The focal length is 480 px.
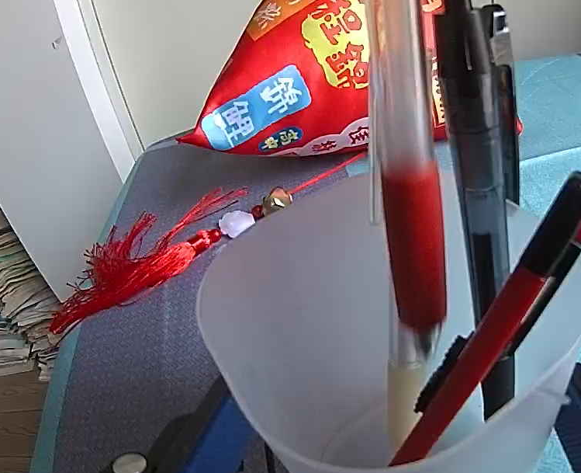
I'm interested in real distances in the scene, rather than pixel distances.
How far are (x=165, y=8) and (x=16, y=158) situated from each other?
29.3 cm

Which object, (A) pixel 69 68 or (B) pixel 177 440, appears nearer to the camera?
(B) pixel 177 440

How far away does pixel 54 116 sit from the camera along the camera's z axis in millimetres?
567

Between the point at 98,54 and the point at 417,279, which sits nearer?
the point at 417,279

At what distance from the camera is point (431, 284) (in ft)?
0.286

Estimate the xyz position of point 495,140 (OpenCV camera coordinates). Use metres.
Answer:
(0.037, -0.018, 0.080)

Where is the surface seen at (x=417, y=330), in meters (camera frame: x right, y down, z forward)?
(0.026, 0.019, 0.093)

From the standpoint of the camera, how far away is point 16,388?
0.979 m

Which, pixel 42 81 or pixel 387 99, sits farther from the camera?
pixel 42 81

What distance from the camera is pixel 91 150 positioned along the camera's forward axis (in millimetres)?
599

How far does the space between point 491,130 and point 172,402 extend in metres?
0.166

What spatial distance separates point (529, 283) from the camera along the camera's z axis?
0.073 meters

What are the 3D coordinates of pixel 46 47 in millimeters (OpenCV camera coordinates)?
(-320, -228, 511)

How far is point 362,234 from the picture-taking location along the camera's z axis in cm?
11.8

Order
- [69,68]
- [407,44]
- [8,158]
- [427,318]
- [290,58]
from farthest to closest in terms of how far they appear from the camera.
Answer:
[8,158] → [69,68] → [290,58] → [427,318] → [407,44]

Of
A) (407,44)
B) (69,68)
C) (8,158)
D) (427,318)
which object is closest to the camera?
(407,44)

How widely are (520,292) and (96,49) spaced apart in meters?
0.642

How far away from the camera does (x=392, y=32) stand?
0.068 meters

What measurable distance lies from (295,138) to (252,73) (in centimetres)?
4.7

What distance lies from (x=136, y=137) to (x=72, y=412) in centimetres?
52.2

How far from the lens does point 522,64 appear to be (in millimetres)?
385

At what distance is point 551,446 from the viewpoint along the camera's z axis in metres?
0.129

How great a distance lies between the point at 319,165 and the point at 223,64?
0.357 meters
